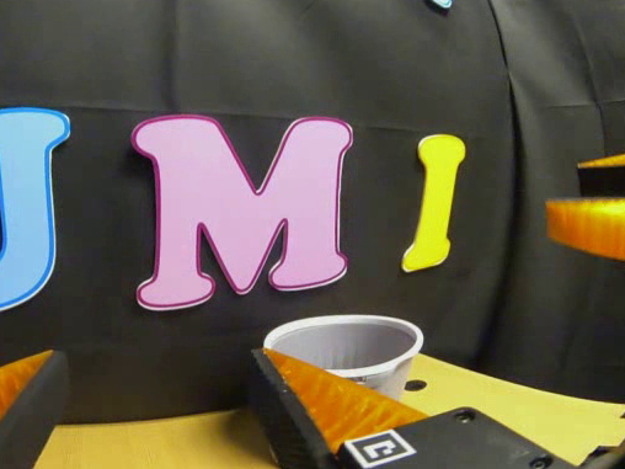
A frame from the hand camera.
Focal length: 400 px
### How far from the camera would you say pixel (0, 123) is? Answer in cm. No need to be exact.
Approx. 32 centimetres.

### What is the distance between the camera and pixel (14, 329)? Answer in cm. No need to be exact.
Approx. 38 centimetres.

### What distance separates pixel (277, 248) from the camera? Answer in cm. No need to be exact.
Approx. 55 centimetres.

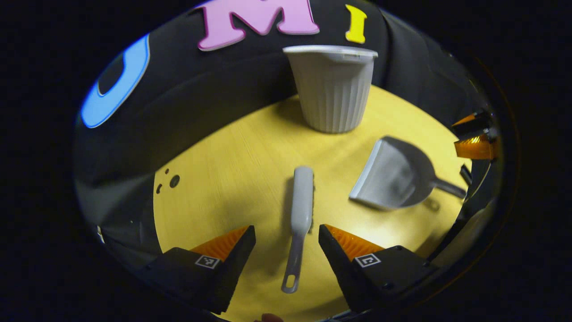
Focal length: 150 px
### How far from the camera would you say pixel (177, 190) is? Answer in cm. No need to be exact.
Approx. 30 centimetres.

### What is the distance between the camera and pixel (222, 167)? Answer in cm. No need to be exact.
Approx. 32 centimetres.

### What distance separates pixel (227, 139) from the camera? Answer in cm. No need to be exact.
Approx. 37 centimetres.

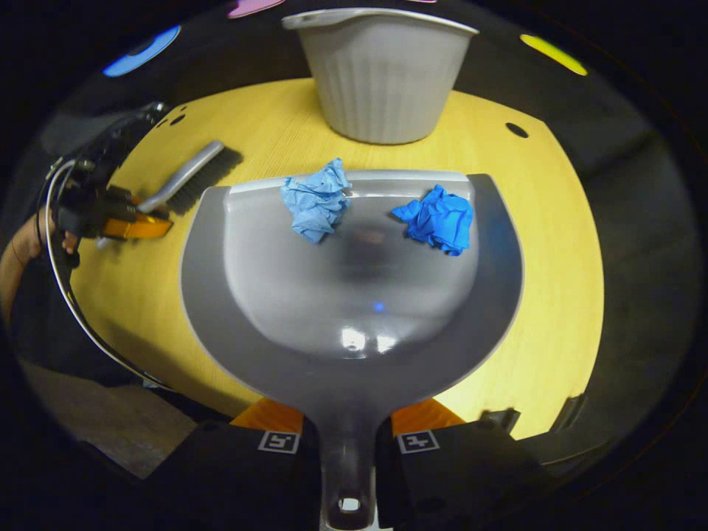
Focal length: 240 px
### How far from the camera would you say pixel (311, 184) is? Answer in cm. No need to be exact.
Approx. 17 centimetres.

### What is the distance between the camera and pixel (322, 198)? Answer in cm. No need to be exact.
Approx. 17 centimetres.

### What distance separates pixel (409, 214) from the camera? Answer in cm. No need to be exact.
Approx. 17 centimetres.

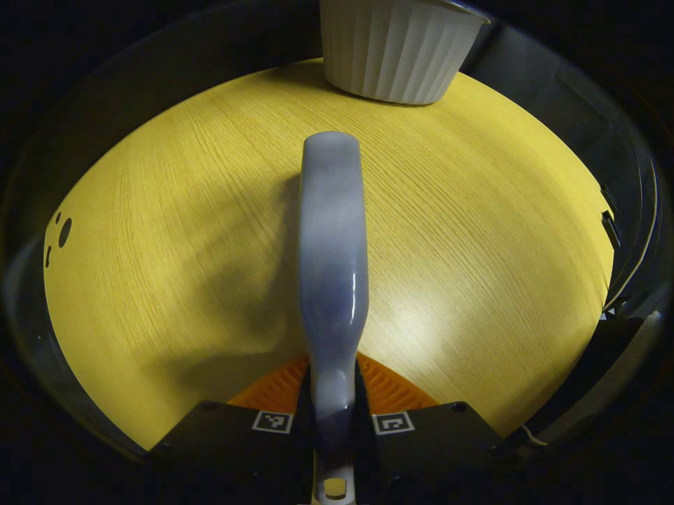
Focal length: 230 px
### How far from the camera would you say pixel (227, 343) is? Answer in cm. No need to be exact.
Approx. 12 centimetres.

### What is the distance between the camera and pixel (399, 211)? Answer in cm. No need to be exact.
Approx. 15 centimetres.

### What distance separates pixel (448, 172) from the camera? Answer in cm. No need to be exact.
Approx. 17 centimetres.

